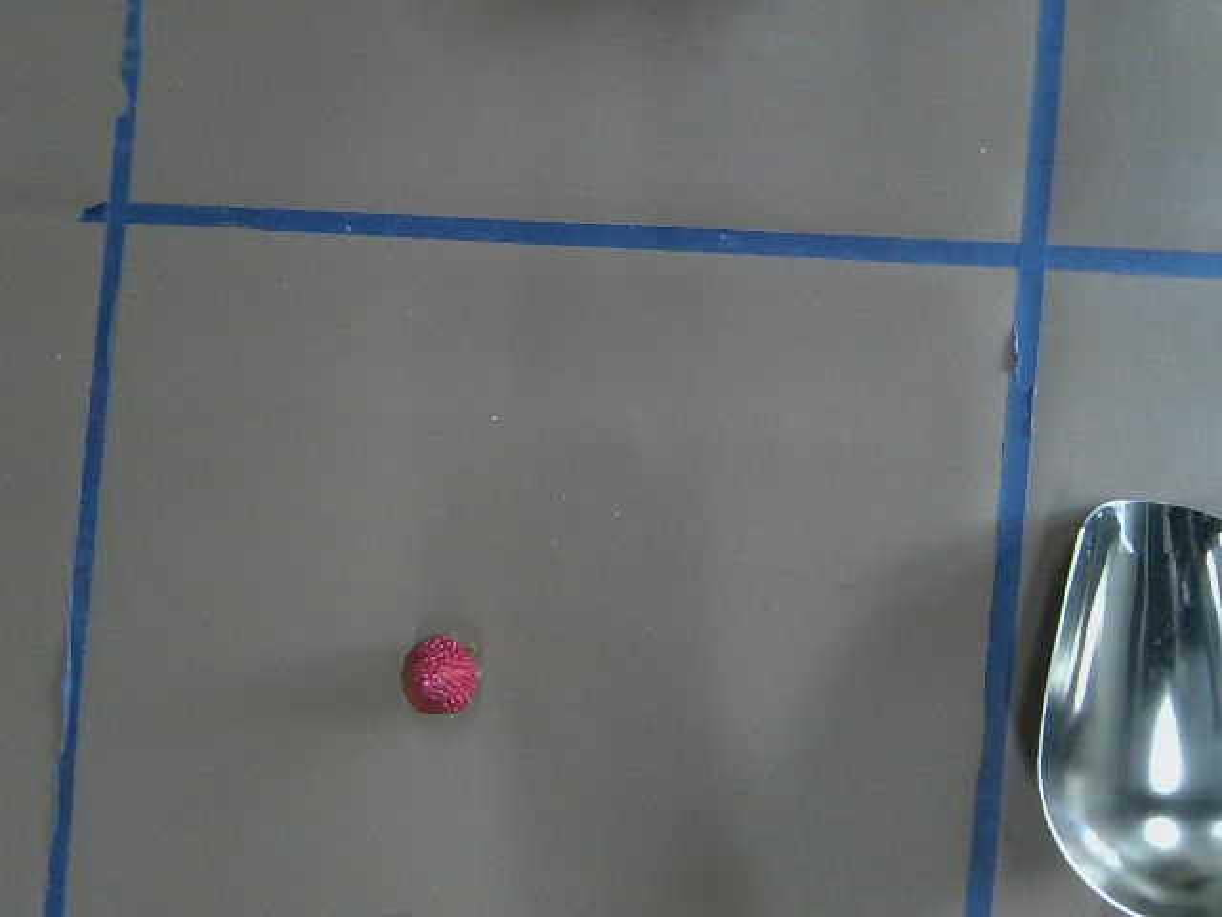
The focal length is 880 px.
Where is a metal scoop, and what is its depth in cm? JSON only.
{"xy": [1131, 730], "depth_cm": 33.2}
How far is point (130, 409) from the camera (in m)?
0.40
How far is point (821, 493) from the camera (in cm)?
36.0
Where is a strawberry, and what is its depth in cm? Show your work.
Pixel: (440, 667)
Edges: (401, 675), (478, 675)
Size in pixels = 478 − 401 = 77 px
True size ≈ 3.0 cm
Depth = focal length × true size ÷ size in pixels = 880 × 3.0 ÷ 77 = 34.3 cm
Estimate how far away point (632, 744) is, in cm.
36.8
